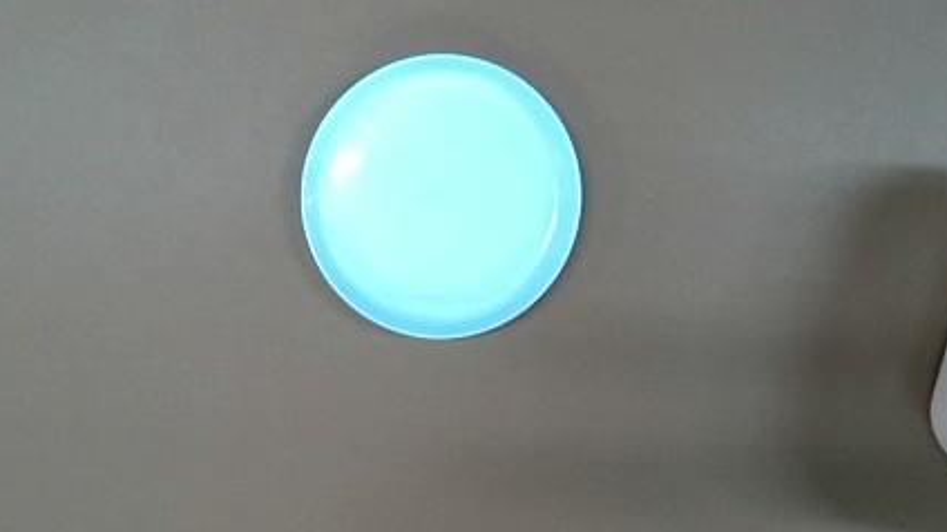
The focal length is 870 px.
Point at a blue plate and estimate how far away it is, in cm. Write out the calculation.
Pixel: (441, 200)
Opposite edges: (441, 54), (441, 338)
Size in pixels = 338 - 54 = 284 px
Physical size ≈ 18.7 cm
Distance from the camera = focal length * physical size / size in pixels = 870 * 18.7 / 284 = 57.3 cm
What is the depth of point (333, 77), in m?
0.580
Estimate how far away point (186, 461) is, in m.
0.623
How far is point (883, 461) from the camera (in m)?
0.620
